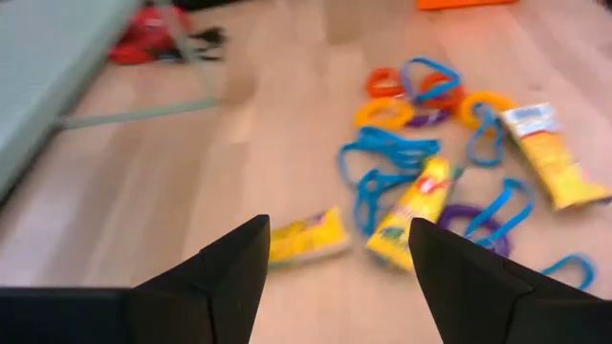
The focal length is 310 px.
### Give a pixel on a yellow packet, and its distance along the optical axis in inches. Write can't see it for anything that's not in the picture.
305,237, 9 inches

